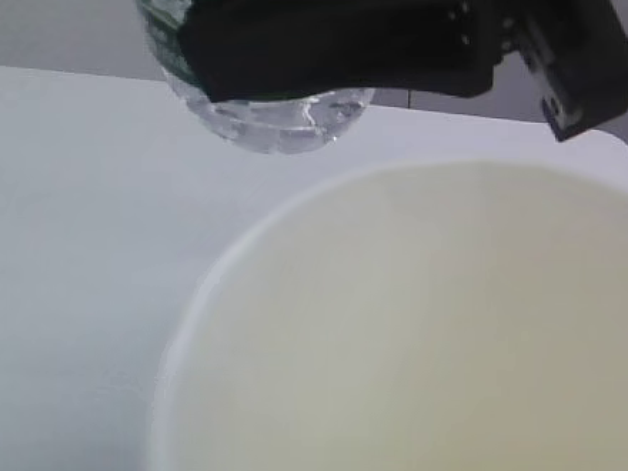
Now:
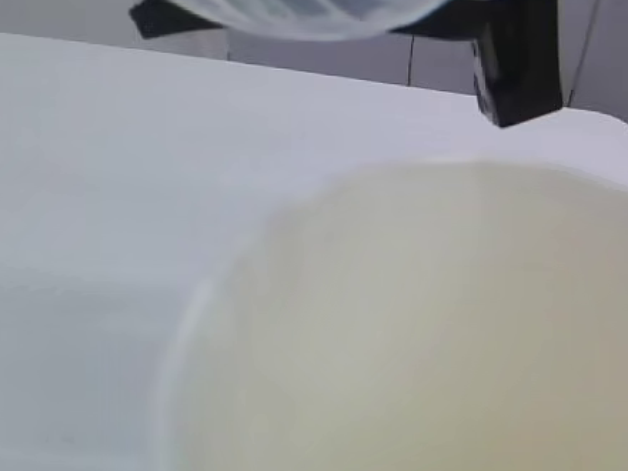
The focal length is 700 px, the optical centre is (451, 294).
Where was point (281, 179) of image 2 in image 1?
[298, 192]
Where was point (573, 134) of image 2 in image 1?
[569, 148]
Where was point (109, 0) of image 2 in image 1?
[120, 34]
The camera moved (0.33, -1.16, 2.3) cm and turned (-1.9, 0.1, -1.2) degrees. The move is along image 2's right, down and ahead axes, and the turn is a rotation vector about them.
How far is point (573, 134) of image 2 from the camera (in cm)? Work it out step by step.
In image 1: (569, 148)
Lens distortion: small
Corrected for the turn = (569, 148) rotated by (1.9, -0.1, 1.2) degrees = (572, 126)
Shift in y = 126 - 134 = -8 px, too small to triangulate
Depth: about 46.1 cm
